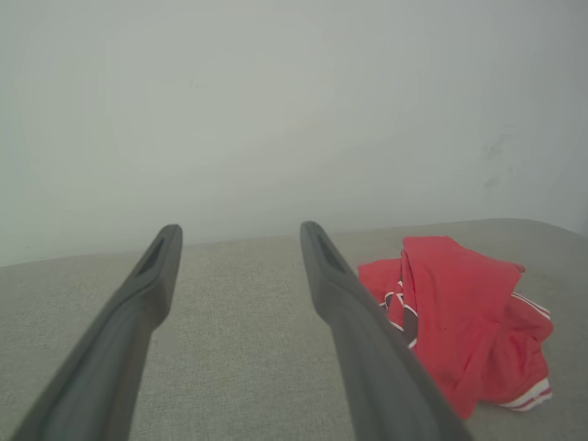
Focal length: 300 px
In this image, the depth of the garment at column 452, row 312 is roughly 26.2 cm.
The spot at pixel column 344, row 177 appears at a camera distance of 71.0 cm.
Along the camera's viewing axis, the spot at pixel column 98, row 68 is 47.9 cm out.
The 3D distance between the garment at column 452, row 312 and the spot at pixel column 98, row 68 comes to 62.6 cm.
The actual distance between the spot at pixel column 81, row 217 and the spot at pixel column 57, row 95 is close to 23.9 cm.
The distance between the lens and the spot at pixel column 252, row 315 is 32.4 cm.
